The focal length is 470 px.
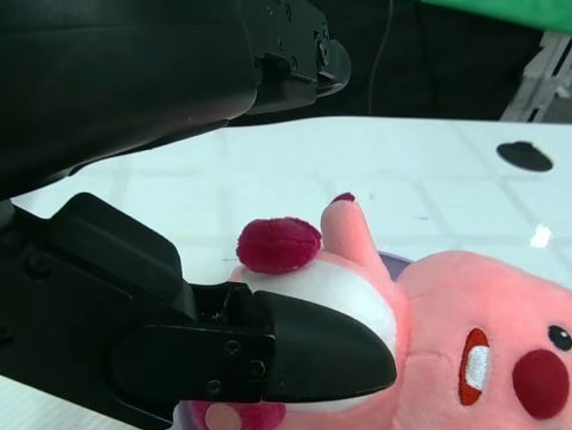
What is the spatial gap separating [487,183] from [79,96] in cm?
46.2

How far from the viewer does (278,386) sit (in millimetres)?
97

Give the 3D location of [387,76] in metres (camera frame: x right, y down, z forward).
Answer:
(0.168, -0.230, 0.791)

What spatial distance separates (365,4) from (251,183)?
0.449m

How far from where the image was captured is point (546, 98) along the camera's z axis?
2.859 ft

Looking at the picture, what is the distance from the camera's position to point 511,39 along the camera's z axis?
794 millimetres

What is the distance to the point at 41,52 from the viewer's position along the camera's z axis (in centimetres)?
5.6

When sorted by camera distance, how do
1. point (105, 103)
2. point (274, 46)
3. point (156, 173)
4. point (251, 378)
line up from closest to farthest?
point (105, 103), point (251, 378), point (274, 46), point (156, 173)

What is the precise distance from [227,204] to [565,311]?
0.262 meters

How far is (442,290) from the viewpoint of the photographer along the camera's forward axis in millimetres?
193

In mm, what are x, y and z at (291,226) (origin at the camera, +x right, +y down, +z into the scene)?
(2, 5, 196)

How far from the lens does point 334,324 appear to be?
4.27 inches

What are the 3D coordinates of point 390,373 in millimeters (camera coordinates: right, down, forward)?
(25, 38, 112)

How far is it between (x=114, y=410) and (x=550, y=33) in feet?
3.006

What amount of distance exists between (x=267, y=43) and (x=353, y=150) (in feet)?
1.225

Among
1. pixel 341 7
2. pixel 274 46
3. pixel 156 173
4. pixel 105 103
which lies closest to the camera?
pixel 105 103

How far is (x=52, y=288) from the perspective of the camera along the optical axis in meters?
0.077

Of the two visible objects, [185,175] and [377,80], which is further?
[377,80]

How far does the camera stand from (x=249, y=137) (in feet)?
1.570

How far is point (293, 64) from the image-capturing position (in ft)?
0.424

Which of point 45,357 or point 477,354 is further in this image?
point 477,354

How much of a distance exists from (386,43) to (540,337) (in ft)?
2.206

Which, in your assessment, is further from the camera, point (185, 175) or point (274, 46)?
point (185, 175)
